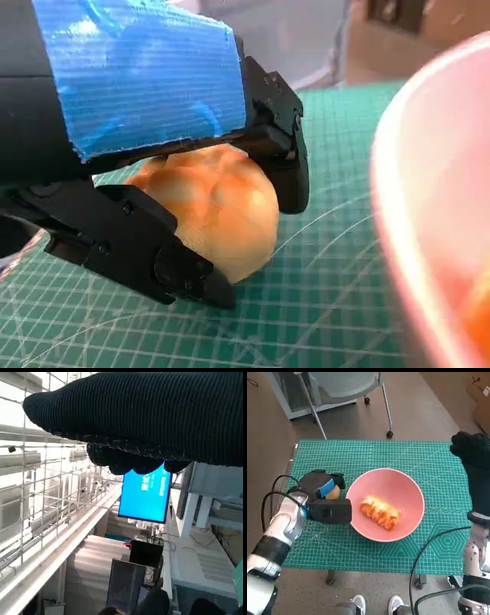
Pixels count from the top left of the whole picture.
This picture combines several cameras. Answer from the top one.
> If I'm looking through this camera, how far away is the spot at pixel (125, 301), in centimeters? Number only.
16.6
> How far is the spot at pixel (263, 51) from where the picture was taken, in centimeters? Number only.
82.9
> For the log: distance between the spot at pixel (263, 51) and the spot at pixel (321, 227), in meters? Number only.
0.760
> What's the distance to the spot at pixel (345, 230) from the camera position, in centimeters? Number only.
17.6
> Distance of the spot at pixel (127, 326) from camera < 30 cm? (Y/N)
Y
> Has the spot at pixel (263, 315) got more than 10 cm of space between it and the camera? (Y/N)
Y
